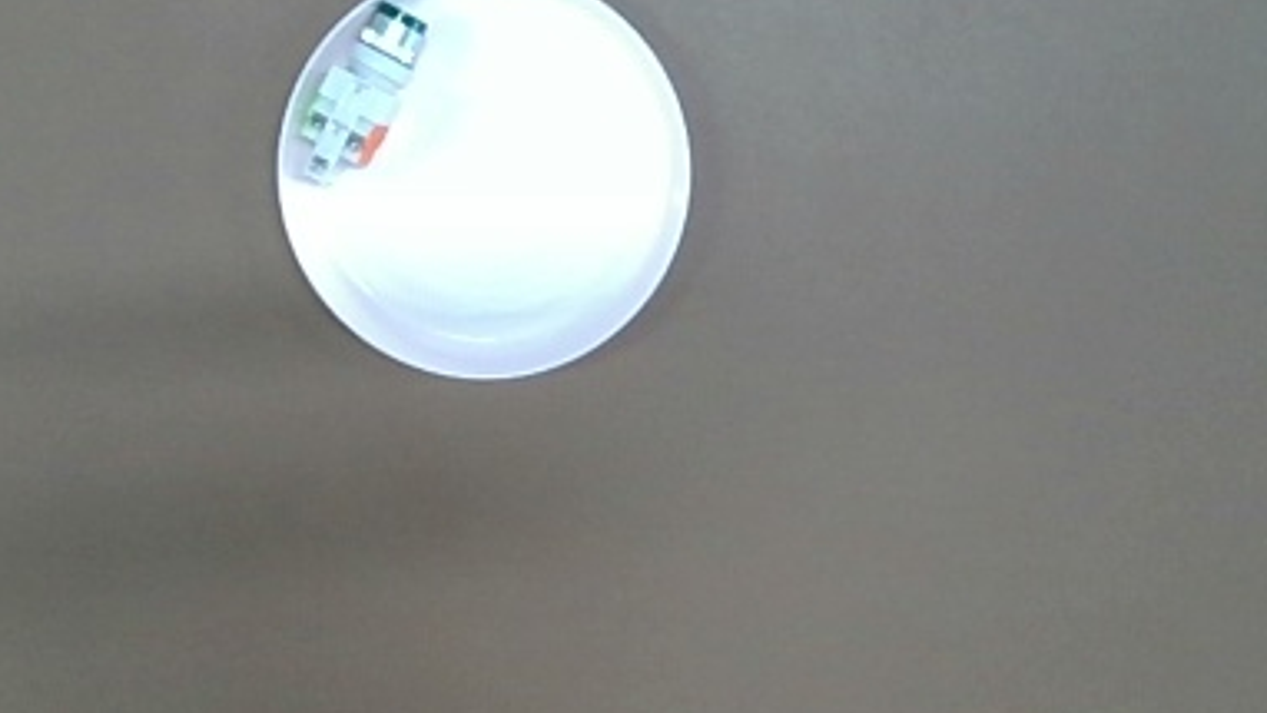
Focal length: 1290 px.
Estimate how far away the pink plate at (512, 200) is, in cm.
57.8
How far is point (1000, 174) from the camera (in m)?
0.589
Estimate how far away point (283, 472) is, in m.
0.614
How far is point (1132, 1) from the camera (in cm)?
57.6
